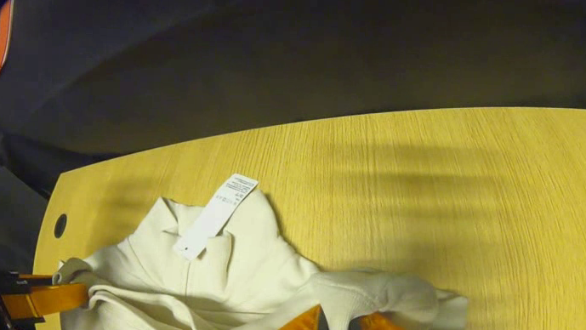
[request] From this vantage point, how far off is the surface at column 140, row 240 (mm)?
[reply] Approximately 280 mm.
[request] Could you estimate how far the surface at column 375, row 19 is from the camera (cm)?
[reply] 20.2 cm.
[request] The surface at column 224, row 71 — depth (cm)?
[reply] It's 27.0 cm away.
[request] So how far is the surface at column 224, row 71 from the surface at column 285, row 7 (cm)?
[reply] I get 10.3 cm.
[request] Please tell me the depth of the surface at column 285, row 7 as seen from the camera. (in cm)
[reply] 20.0 cm from the camera.
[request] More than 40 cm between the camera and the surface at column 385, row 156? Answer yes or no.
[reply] no
